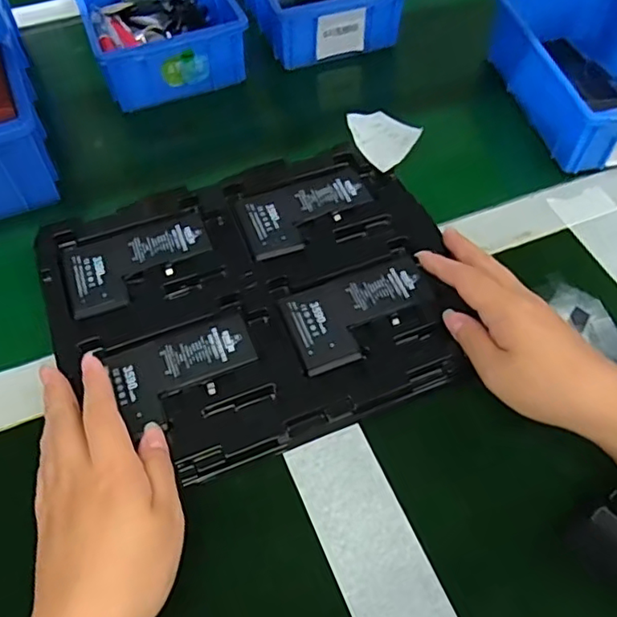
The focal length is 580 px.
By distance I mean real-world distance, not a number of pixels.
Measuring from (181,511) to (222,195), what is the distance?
0.24 m

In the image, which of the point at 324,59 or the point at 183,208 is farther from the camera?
the point at 324,59

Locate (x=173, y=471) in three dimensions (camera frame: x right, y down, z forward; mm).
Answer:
(-74, 90, 320)

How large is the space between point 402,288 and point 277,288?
86 millimetres

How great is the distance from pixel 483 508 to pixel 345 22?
1.469ft

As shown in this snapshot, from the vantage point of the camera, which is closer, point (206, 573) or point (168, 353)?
point (206, 573)

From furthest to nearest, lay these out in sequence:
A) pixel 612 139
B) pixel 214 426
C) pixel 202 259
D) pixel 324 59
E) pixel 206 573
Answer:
pixel 324 59 > pixel 612 139 > pixel 202 259 > pixel 214 426 > pixel 206 573

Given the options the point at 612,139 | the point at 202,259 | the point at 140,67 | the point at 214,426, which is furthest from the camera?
the point at 140,67

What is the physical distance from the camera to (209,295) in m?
0.40

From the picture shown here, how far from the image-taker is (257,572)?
12.37 inches

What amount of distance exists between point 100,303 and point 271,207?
14.4 centimetres

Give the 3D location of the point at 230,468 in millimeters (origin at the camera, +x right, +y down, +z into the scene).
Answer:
(-45, 92, 332)

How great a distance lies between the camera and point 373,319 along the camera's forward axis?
0.39m

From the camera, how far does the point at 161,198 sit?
0.45 metres

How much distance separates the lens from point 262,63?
584 mm

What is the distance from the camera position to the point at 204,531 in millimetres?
316

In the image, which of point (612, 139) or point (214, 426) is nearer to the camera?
point (214, 426)

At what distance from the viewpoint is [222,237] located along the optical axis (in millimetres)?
425

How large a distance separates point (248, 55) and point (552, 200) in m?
0.33

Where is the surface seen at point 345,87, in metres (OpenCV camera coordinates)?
(0.037, -0.224, 0.591)

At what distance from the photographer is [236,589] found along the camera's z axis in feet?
1.01

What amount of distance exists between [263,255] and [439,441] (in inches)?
6.89

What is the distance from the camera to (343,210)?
440 millimetres
